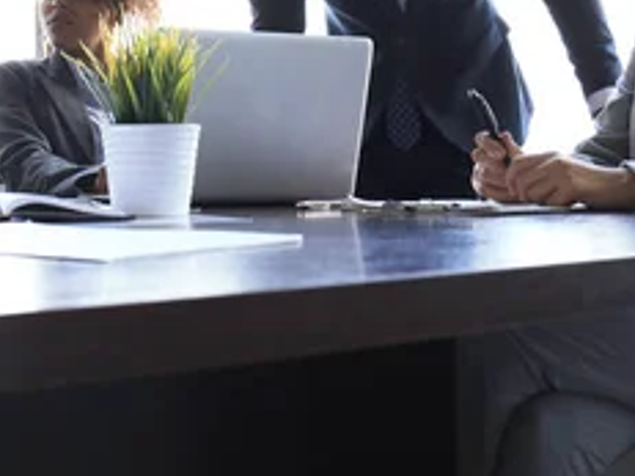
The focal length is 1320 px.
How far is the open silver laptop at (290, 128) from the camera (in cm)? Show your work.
Endpoints: (188, 118), (365, 118)
Real size ≈ 26.6 cm
Apparent size = 365 − 188 = 177 px
Distance from the camera = focal length × real size ÷ apparent size = 1320 × 26.6 ÷ 177 = 198.4 cm
